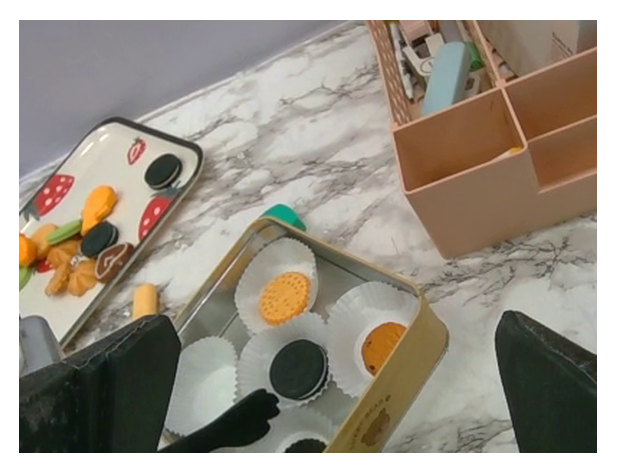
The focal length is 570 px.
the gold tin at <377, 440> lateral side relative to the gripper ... right
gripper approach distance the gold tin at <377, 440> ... 2.6 inches
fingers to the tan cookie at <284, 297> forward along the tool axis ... 7.5 inches
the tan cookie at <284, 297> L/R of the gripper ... left
